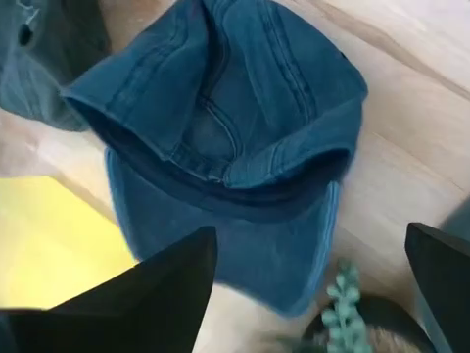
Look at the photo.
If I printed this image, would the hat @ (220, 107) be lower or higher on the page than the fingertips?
In the image, the hat @ (220, 107) appears higher than the fingertips.

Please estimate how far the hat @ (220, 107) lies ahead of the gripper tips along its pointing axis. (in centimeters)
14.0 cm along the approach axis.

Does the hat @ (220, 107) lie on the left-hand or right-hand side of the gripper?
Confirmed: left.

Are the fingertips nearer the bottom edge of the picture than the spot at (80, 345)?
No.

